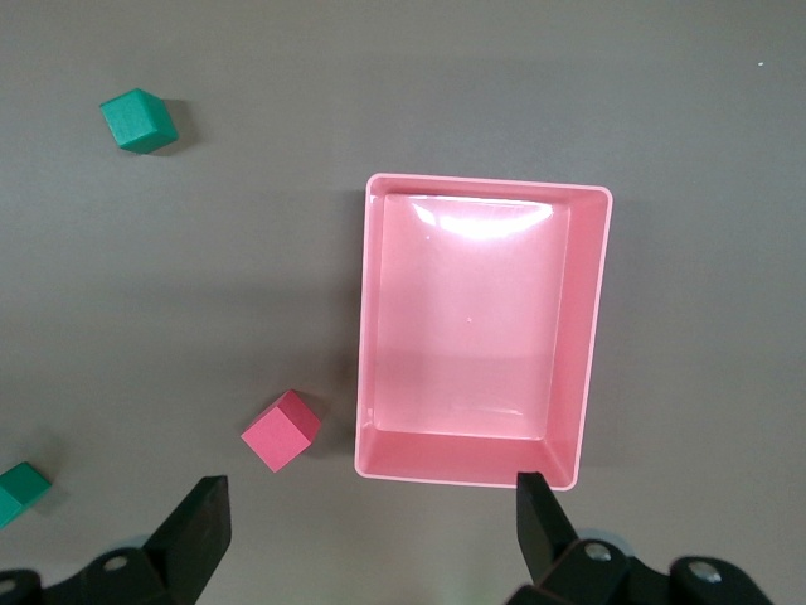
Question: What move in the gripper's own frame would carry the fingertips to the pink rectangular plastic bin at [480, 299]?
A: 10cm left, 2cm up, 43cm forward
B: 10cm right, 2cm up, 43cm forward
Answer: B

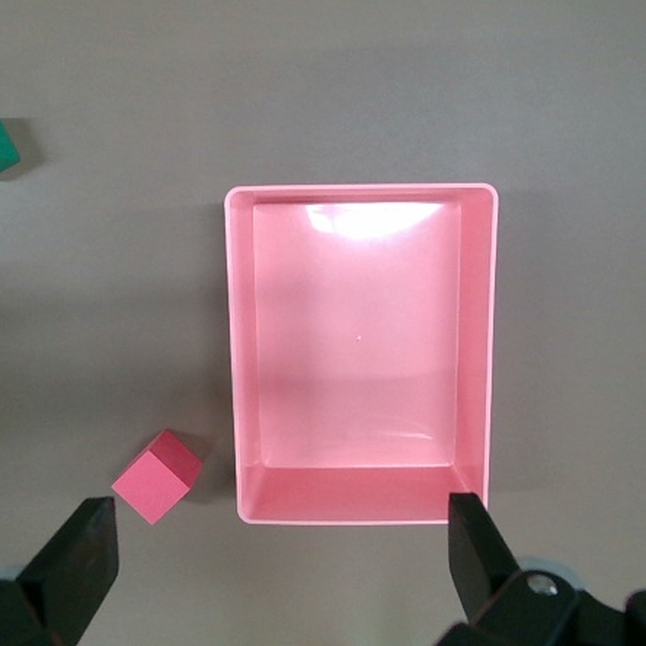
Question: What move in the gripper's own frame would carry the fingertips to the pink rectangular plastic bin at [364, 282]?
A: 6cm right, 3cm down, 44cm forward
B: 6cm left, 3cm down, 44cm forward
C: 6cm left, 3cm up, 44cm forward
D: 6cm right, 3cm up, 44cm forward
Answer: D

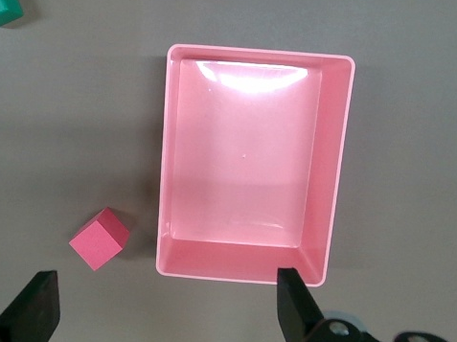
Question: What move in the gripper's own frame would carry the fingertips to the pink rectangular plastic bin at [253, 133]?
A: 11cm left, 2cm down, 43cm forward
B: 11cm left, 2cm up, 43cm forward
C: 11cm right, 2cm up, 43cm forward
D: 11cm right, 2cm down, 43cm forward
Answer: C

